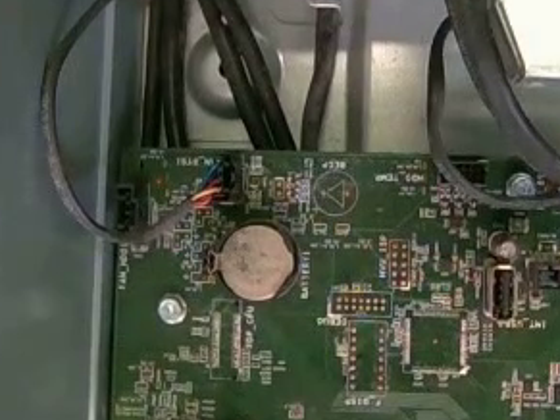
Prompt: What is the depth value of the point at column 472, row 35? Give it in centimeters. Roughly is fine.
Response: Approximately 13 cm.

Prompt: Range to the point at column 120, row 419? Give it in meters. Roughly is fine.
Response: 0.22 m, roughly.

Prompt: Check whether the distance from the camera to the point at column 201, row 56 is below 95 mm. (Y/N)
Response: N

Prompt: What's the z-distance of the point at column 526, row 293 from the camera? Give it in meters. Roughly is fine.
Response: It's about 0.20 m away.

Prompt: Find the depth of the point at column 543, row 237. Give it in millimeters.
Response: Somewhere near 201 mm.

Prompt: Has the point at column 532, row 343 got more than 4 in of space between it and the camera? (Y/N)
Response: Y

